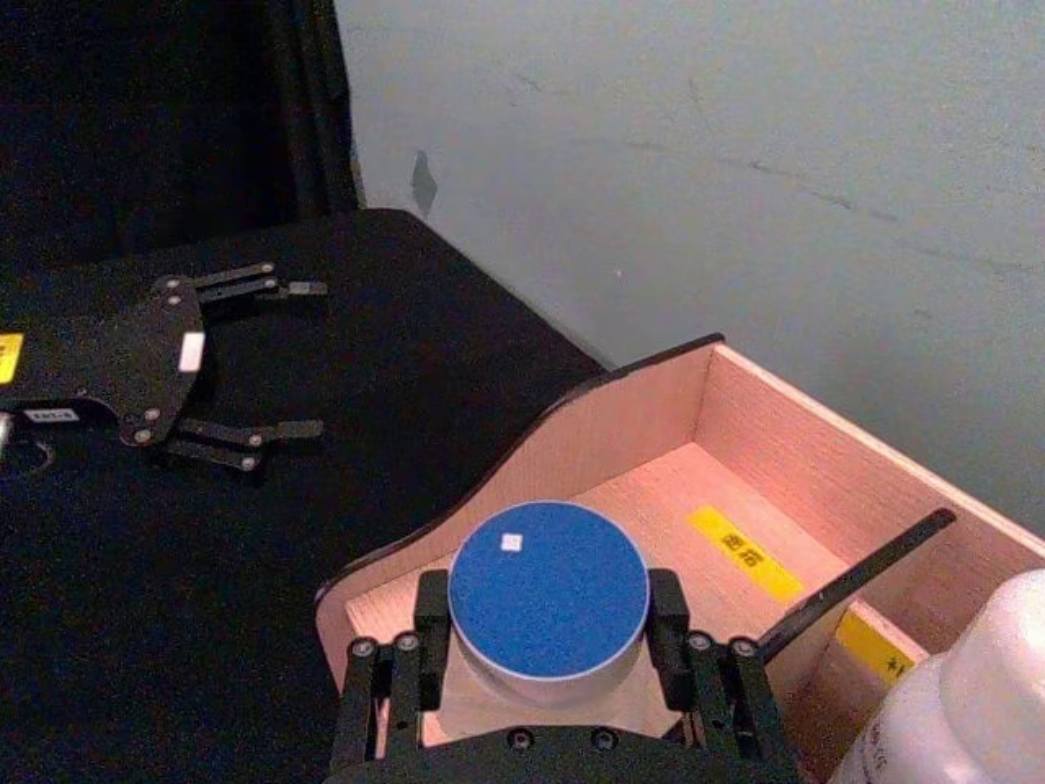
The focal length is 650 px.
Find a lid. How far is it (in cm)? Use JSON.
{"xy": [549, 592], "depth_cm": 14.8}
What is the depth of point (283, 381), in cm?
49.2
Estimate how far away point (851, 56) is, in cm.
27.1
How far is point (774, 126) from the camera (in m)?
0.314
